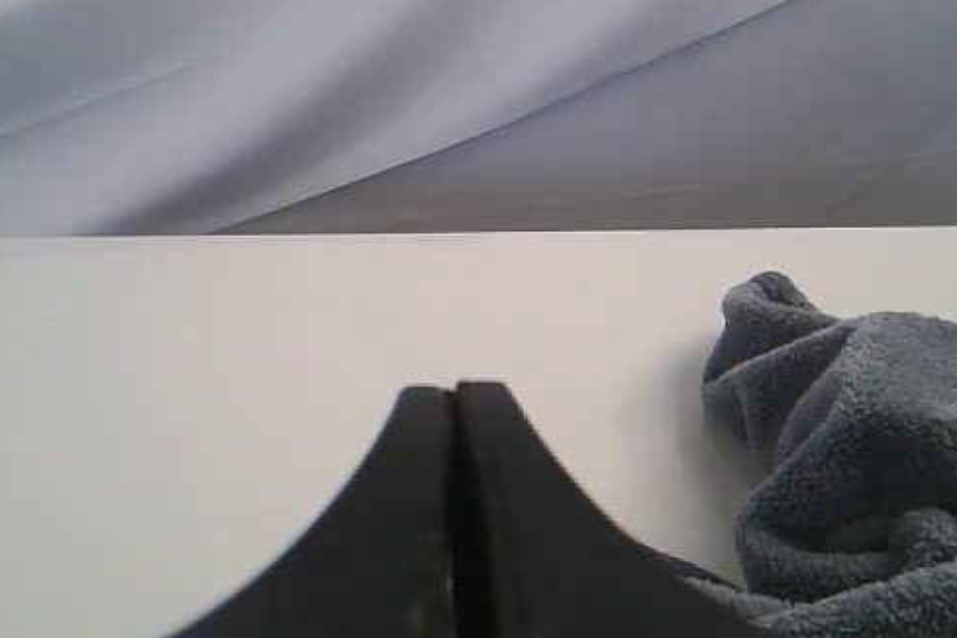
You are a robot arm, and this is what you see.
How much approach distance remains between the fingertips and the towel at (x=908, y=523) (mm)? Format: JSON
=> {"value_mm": 152}
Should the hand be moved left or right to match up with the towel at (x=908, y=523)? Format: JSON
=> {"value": "right"}
